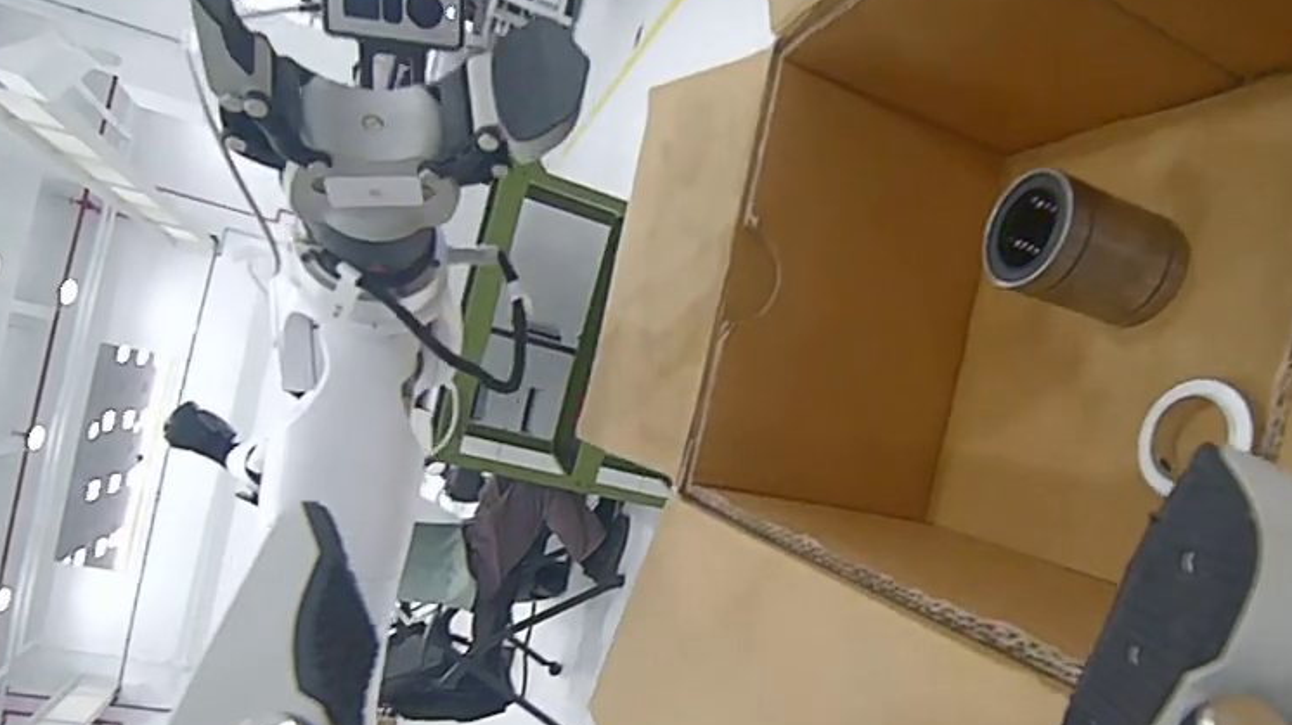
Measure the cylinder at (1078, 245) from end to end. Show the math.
Physical span ≈ 8.8 cm
Edges: (990, 216), (1182, 281)
Apparent span = sqrt((1182 - 990)^2 + (281 - 216)^2) = 203 px
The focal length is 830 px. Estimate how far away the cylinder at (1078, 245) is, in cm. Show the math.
Depth = focal length * physical span / apparent span = 830 * 8.8 / 203 = 36.0 cm
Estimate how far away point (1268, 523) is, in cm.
8.1
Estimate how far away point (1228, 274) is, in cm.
32.9
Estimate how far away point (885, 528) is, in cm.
40.9
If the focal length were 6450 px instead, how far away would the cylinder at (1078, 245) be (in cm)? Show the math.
Depth = focal length * physical span / apparent span = 6450 * 8.8 / 203 = 279.6 cm
